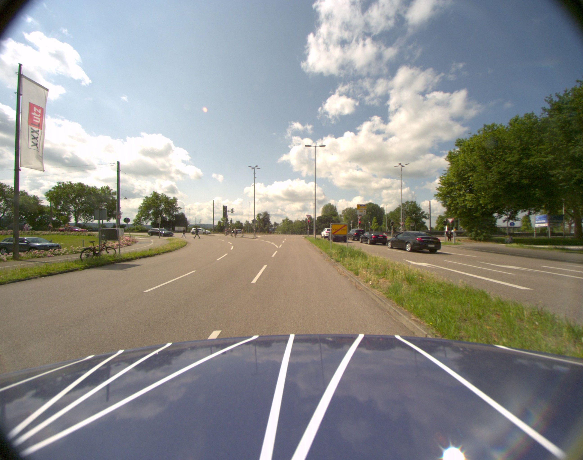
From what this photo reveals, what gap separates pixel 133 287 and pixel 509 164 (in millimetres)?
23979

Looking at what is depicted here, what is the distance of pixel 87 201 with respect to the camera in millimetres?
69232

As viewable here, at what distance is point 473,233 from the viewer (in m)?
31.0

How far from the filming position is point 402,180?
39227 mm

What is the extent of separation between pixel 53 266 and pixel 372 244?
22500 millimetres

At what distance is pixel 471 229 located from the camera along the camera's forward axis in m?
31.5

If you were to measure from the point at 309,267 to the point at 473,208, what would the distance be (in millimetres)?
34477

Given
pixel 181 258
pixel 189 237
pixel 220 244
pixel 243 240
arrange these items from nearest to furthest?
pixel 181 258 → pixel 220 244 → pixel 243 240 → pixel 189 237

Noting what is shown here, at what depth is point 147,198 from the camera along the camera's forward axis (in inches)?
2882

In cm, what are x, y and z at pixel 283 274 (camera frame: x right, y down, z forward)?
(-36, 160, 770)

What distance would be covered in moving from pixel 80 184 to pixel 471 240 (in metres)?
112

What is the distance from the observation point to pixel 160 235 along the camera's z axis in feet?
103

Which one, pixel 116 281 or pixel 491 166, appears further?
pixel 491 166

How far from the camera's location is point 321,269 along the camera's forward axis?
8497 mm

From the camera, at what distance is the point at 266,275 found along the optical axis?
7.71 m

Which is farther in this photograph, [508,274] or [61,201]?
[61,201]

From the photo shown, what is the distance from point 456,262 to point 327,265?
6727mm

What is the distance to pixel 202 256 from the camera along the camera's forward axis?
13886 mm

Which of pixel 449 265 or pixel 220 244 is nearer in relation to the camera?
pixel 449 265

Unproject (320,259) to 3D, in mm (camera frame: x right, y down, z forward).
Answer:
(1518, 1496, 11030)

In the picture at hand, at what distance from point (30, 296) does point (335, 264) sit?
9.74m

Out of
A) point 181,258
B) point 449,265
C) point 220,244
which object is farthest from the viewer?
point 220,244

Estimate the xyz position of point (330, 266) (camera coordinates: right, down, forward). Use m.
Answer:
(1.72, 1.51, 9.18)
